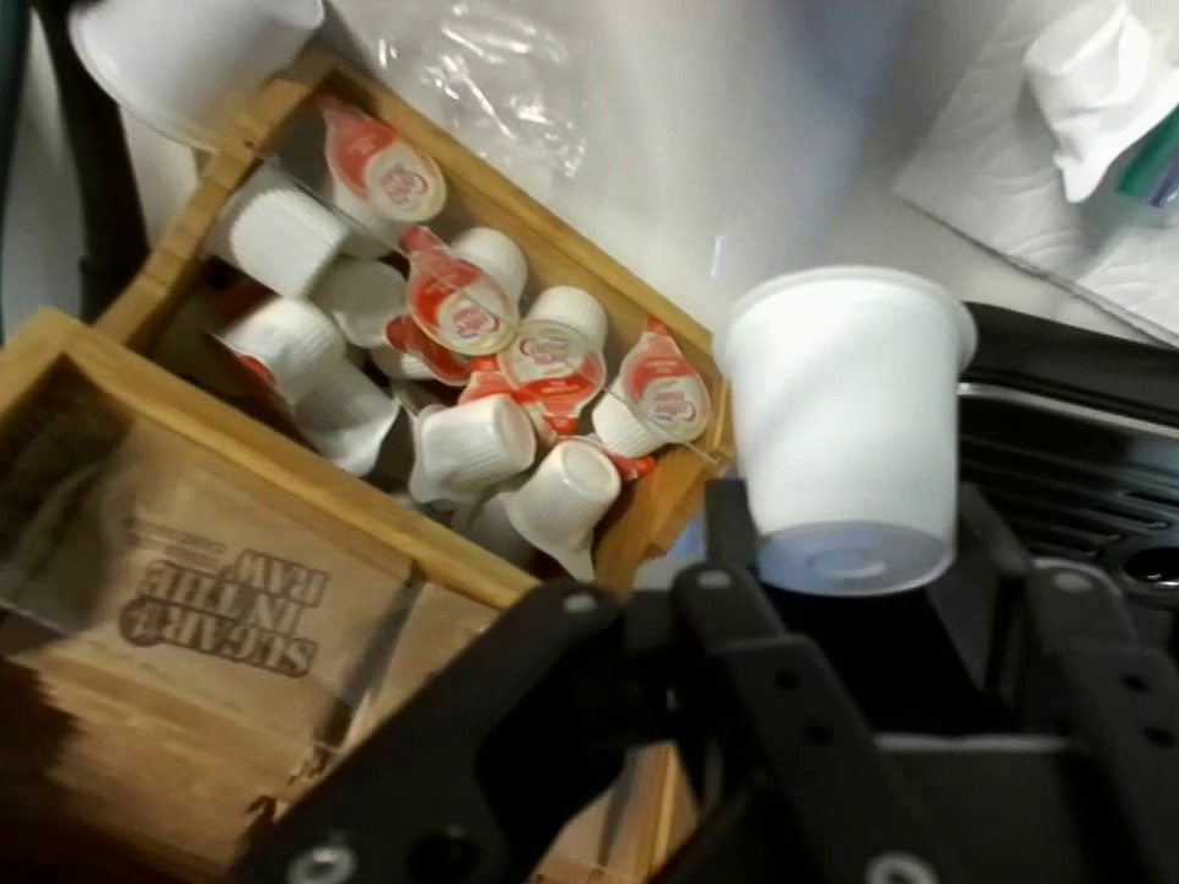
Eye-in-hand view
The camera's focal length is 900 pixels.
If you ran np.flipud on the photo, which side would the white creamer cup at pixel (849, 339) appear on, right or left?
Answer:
right
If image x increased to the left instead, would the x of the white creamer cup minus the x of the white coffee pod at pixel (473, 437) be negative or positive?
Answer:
negative
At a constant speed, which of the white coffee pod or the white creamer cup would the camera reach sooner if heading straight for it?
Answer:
the white creamer cup
